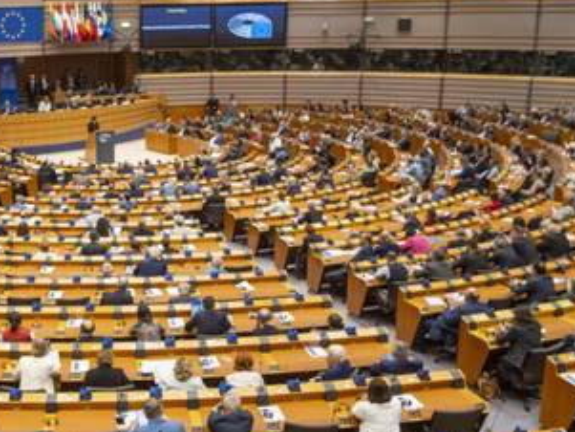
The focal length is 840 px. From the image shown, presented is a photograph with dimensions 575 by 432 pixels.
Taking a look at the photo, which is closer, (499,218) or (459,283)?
(459,283)

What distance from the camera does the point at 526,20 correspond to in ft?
124

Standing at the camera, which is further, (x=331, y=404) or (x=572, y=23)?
(x=572, y=23)

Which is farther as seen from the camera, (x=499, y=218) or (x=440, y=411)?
(x=499, y=218)

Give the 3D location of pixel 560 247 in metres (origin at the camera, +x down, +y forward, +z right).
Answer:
(0.60, 16.66, 4.88)

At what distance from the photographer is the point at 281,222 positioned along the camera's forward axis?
1931cm

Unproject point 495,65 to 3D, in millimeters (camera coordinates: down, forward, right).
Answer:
(-6433, 38982, 8718)

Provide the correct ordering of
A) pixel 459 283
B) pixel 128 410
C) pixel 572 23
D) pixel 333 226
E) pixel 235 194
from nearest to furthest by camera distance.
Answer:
pixel 128 410 < pixel 459 283 < pixel 333 226 < pixel 235 194 < pixel 572 23

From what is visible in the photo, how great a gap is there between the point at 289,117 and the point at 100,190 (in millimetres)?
14219

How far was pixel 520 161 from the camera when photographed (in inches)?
1011

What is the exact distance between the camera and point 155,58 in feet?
134

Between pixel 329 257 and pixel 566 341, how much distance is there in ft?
17.4

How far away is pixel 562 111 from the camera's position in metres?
34.4

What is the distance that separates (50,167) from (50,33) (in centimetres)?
1315

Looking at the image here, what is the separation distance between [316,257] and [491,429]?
19.4 feet

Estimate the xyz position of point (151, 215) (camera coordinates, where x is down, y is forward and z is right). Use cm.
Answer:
(-3, 2035, -331)

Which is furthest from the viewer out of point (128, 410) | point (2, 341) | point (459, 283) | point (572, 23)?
point (572, 23)

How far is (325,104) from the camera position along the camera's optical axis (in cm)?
4113

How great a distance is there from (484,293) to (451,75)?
2663cm

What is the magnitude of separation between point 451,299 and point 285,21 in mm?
29133

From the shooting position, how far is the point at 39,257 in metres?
16.0

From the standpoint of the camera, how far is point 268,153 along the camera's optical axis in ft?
96.9

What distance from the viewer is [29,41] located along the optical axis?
35901mm
